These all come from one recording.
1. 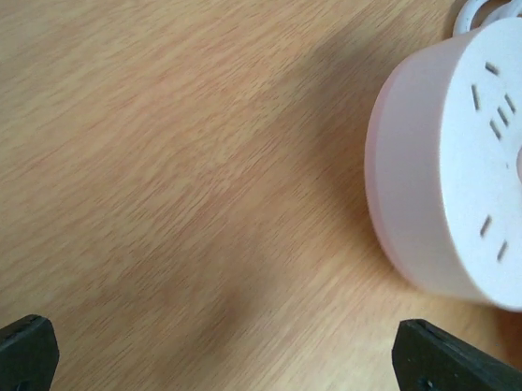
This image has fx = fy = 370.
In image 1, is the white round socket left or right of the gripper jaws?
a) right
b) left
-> a
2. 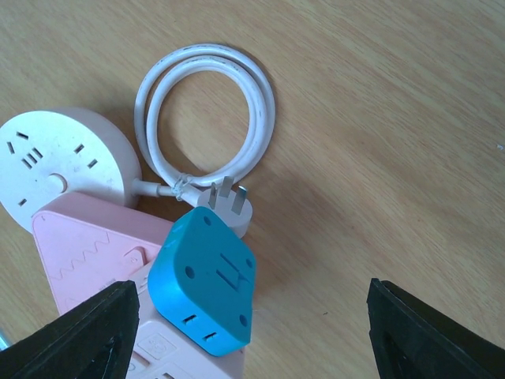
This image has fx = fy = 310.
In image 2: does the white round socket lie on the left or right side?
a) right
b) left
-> b
